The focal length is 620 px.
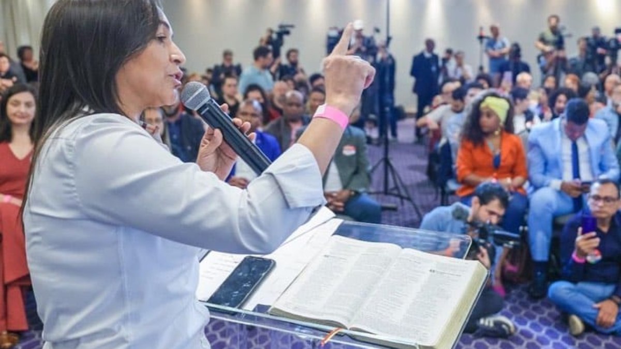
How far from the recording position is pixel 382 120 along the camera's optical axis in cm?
629

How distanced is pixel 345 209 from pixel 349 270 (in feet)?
8.34

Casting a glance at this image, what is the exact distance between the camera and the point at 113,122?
750 mm

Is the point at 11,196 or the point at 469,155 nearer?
the point at 11,196

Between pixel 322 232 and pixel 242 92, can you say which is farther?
pixel 242 92

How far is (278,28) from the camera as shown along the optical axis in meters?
11.1

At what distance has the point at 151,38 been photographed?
80cm

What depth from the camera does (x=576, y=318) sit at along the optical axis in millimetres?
2807

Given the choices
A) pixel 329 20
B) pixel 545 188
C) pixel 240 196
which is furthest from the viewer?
pixel 329 20

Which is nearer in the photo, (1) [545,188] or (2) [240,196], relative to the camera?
(2) [240,196]

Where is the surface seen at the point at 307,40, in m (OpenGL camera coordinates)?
(-0.05, 2.53, -11.68)

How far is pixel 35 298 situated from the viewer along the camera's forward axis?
85cm

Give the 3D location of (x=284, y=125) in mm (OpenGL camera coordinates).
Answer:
(-174, 331, -4230)

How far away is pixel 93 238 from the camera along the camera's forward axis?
75cm

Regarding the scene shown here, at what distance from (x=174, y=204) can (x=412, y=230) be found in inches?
29.3

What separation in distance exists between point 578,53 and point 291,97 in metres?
6.33

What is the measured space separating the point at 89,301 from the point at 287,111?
3.48 meters

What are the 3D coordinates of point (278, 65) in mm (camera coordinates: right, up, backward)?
(-436, 1464, -8375)

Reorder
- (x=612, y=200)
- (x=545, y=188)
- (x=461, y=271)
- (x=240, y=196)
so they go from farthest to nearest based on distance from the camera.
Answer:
(x=545, y=188), (x=612, y=200), (x=461, y=271), (x=240, y=196)

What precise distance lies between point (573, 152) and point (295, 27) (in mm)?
8501

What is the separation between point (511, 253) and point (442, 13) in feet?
28.1

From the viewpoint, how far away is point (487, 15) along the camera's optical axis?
11.1m

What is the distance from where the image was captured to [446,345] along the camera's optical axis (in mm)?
916
